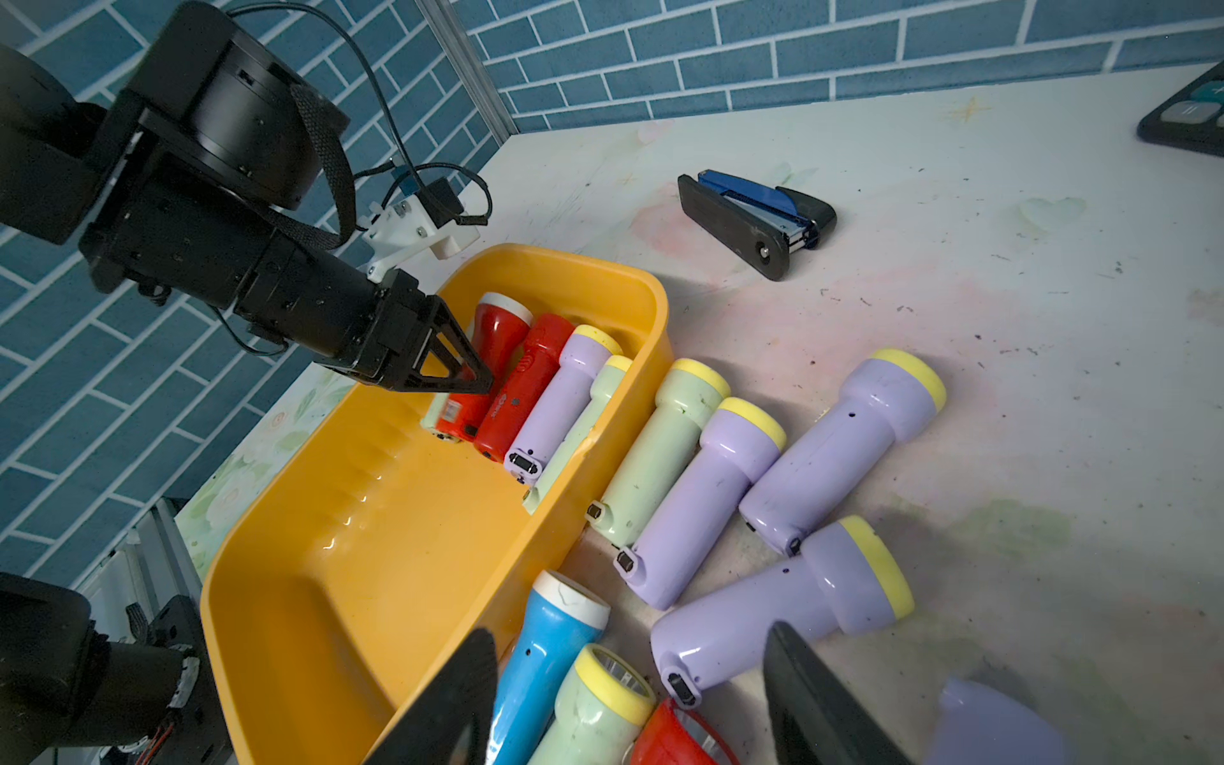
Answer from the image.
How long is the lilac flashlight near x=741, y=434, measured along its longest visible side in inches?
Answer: Somewhere around 4.7 inches.
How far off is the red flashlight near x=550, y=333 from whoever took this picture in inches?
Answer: The depth is 14.1 inches.
